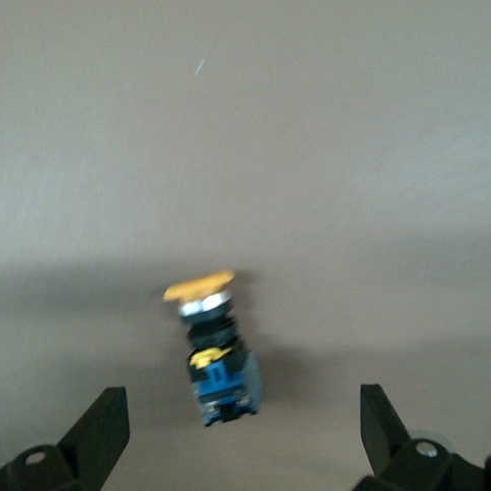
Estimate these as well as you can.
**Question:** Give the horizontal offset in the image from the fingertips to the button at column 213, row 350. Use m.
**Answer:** From here, 0.019 m left.

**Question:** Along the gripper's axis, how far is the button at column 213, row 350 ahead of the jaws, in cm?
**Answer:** About 5.0 cm, forward only.

